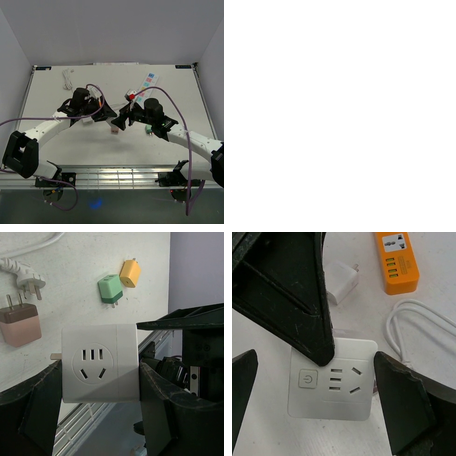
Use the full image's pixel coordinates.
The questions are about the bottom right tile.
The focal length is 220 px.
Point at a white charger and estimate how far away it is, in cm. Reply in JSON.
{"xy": [341, 281], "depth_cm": 34.5}
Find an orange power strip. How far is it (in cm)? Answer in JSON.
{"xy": [396, 250], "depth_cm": 34.6}
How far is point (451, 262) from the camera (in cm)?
35.2
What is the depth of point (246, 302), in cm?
12.9
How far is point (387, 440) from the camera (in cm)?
27.4
